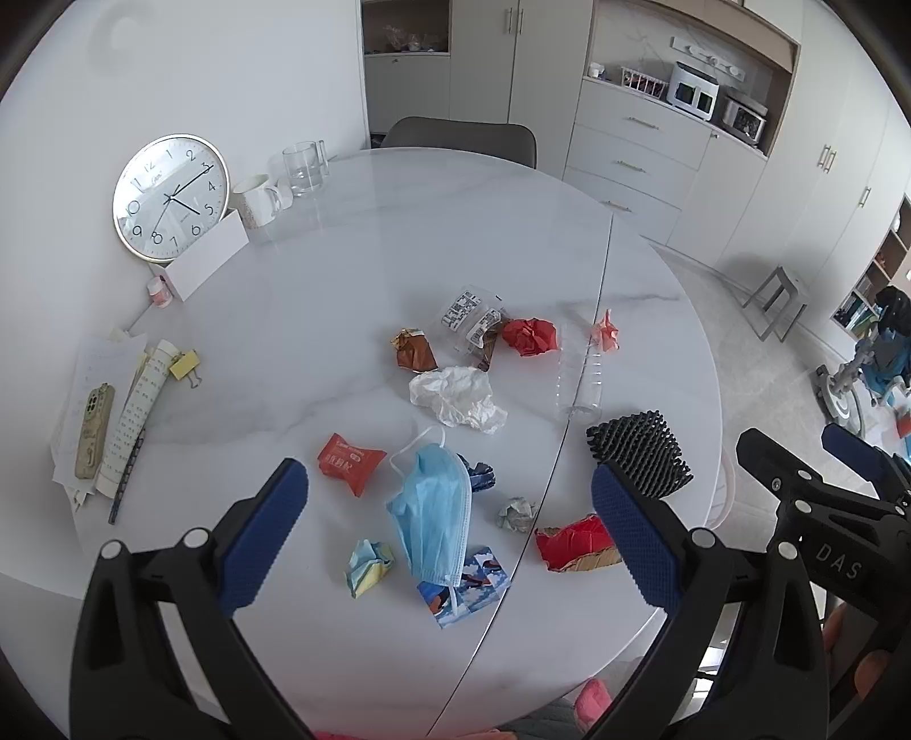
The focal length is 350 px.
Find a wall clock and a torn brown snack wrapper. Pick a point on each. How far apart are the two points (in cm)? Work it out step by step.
Wall clock: pixel (188, 173), depth: about 44.5 cm
Torn brown snack wrapper: pixel (413, 348), depth: about 43.6 cm
Gap in the image plane: about 57.2 cm
Depth gap = 44.5 - 43.6 = 0.9 cm
Distance = sqrt(gap in the image plane^2 + depth gap^2) = sqrt(57.2^2 + 0.9^2) = 57.2 cm
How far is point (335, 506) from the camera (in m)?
0.34
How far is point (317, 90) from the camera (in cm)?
67.3
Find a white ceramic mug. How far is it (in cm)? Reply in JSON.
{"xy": [257, 201], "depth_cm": 59.3}
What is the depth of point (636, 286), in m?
0.56
